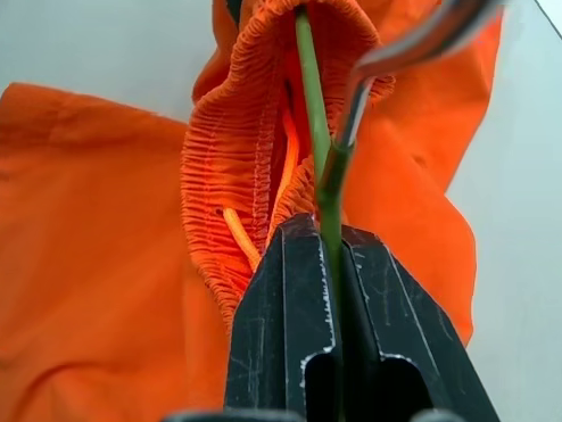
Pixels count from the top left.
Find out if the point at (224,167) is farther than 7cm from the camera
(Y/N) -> Y
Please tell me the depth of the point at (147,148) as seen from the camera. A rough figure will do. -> 24cm
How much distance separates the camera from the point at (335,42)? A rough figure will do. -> 12cm
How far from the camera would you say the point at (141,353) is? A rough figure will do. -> 20cm
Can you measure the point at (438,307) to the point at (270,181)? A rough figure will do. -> 8cm
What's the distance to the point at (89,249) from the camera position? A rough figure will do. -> 22cm
